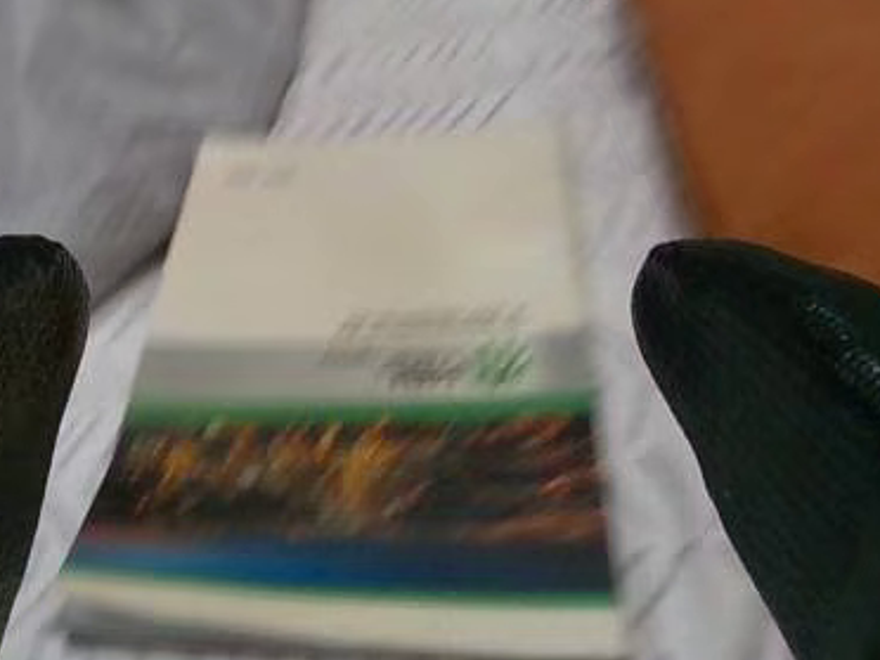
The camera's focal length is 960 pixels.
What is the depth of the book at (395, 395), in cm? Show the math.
True size ≈ 20.5 cm
Edge pixels: (133, 395), (594, 395)
Size in the image = 594 - 133 = 461 px
Distance from the camera = focal length * true size / size in the image = 960 * 20.5 / 461 = 42.7 cm
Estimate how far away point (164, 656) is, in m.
0.353
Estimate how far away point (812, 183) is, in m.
0.324
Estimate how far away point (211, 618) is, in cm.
35.9
